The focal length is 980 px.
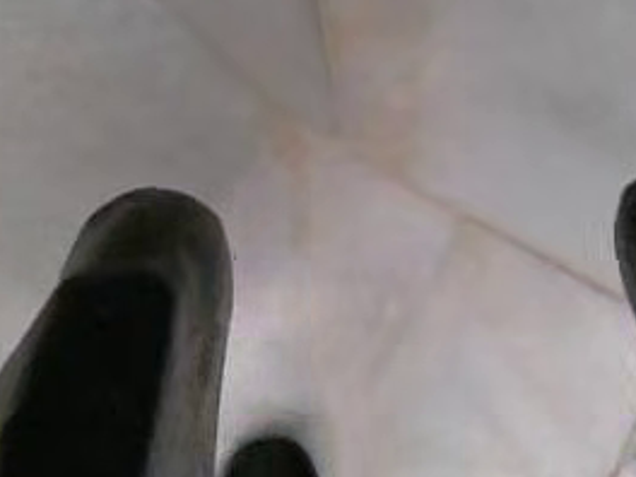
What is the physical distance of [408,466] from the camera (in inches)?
25.10

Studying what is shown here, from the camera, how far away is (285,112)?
0.654 meters

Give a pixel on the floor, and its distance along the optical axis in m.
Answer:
(338, 56), 0.657 m

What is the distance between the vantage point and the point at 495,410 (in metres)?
0.640

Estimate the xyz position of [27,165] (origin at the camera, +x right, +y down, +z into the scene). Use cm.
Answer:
(-19.4, -4.9, 64.8)

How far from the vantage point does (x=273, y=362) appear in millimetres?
642

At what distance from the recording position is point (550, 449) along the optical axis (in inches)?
25.13

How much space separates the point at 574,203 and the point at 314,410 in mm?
221

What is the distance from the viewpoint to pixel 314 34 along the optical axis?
65.8cm

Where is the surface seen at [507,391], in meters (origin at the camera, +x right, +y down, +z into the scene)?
(0.123, 0.100, 0.641)

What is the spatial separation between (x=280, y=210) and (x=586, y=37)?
0.790 ft

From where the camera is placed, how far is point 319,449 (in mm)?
638

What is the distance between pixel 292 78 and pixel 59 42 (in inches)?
6.30

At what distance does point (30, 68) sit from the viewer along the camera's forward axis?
2.142ft

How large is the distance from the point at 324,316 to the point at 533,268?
0.142m
